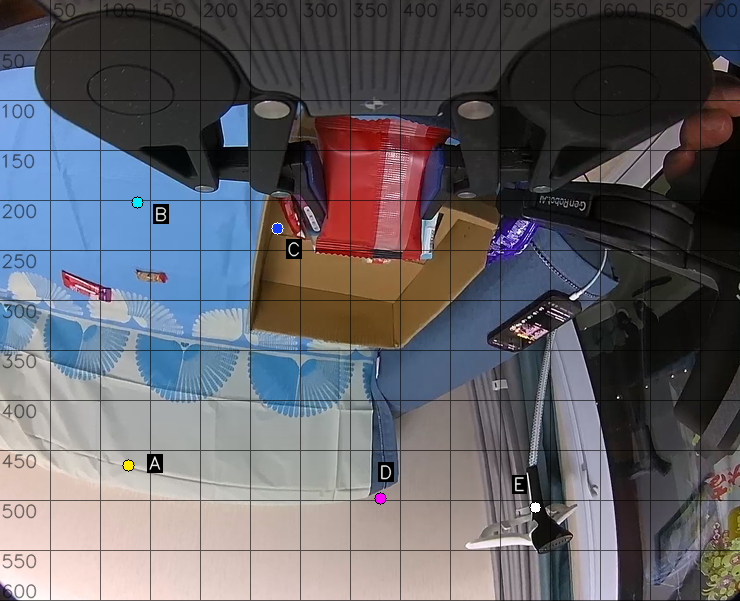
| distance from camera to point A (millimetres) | 611 |
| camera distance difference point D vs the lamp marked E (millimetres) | 216 |
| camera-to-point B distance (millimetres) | 449 |
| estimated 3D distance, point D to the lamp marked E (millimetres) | 472 |
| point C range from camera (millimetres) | 503 |
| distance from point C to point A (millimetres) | 700 |
